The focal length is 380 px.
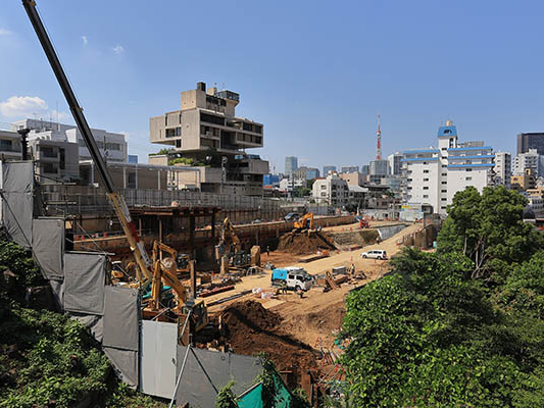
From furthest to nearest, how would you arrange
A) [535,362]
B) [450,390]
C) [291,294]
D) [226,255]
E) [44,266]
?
[226,255] → [291,294] → [44,266] → [535,362] → [450,390]

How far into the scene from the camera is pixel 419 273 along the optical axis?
16.2 m

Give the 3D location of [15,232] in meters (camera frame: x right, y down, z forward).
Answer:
(-10.73, 1.18, 15.89)

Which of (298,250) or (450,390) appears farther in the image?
(298,250)

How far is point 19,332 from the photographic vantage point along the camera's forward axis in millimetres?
12190

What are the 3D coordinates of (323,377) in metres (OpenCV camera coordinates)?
(2.02, 6.92, 15.35)

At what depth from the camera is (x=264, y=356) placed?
11990 mm

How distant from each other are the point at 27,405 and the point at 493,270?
29.7 metres

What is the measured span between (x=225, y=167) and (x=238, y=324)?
59752 millimetres

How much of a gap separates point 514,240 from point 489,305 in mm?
14640

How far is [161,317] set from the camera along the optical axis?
52.2ft

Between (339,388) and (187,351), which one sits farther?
(339,388)

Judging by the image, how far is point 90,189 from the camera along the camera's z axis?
40.6 m

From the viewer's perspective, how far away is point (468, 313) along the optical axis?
47.4ft

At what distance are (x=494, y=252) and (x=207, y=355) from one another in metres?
24.5

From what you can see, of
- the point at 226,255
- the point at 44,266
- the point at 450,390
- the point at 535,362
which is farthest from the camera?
the point at 226,255

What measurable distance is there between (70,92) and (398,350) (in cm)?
1634

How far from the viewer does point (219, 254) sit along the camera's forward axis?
38.3m

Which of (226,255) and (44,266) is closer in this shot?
(44,266)

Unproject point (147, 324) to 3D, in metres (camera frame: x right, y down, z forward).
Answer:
(-4.07, 3.95, 12.49)

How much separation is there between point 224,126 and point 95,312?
67143mm

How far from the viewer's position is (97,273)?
14.0 m

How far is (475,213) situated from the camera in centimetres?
3052
